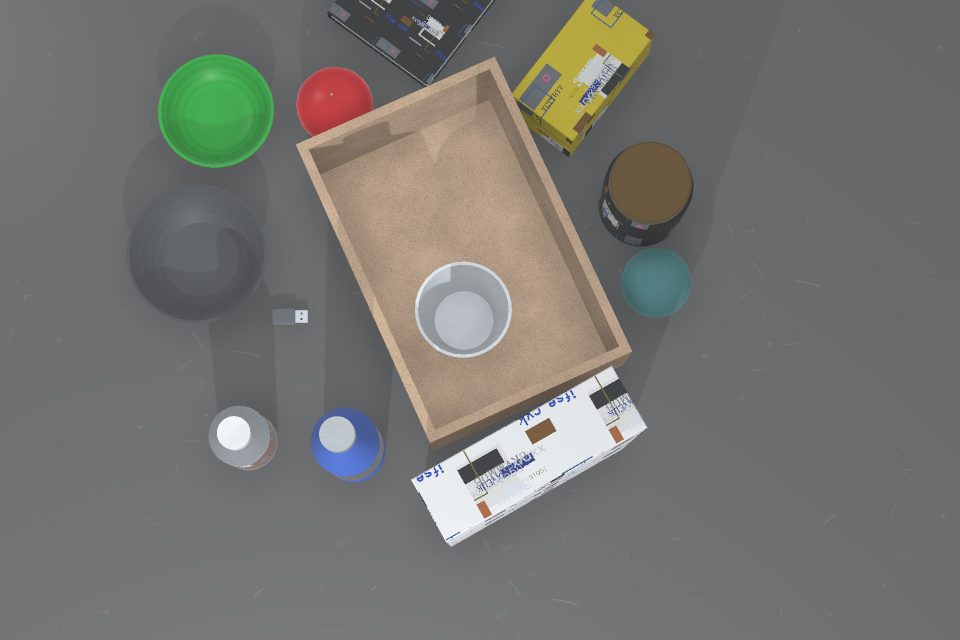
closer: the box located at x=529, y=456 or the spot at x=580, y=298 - The box located at x=529, y=456.
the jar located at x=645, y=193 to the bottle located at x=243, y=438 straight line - 1.4 ft.
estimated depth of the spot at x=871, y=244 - 6.2 ft.
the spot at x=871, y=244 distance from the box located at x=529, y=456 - 1.6 ft.
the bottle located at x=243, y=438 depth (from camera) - 5.8 ft.
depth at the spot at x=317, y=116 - 6.1 ft.
